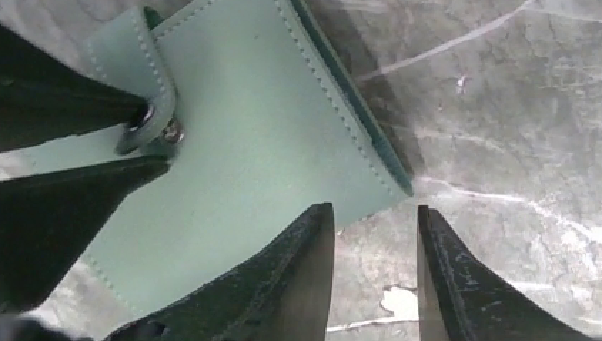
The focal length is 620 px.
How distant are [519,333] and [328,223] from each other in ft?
0.221

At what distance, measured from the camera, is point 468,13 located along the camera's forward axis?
0.160m

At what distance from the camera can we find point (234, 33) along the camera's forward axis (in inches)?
6.77

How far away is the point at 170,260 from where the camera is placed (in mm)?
200

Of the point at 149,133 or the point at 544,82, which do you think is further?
the point at 149,133

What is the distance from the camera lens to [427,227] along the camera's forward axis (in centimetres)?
12.3

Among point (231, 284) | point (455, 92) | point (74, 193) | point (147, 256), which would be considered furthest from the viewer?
point (147, 256)

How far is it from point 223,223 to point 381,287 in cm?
5.5

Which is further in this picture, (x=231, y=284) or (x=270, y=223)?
(x=270, y=223)

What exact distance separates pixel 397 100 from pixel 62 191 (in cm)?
8.9

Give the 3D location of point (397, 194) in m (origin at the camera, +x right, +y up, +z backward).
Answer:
(0.028, -0.007, -0.176)

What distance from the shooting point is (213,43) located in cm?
17.5

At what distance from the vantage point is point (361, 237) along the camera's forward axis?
19.7cm

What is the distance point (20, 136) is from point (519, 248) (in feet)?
0.456

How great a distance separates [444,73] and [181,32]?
74 millimetres

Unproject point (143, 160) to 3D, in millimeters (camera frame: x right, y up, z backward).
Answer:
(-42, 3, -175)

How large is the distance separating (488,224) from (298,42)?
77 millimetres

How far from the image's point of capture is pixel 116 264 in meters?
0.205

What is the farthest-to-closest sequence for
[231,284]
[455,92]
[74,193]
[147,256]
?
[147,256] > [455,92] > [74,193] > [231,284]

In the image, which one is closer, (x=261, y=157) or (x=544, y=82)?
(x=544, y=82)

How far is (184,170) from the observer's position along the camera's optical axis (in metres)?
0.192

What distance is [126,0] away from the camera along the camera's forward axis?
19.4cm

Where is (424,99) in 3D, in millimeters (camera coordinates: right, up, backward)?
(35, 20, -173)
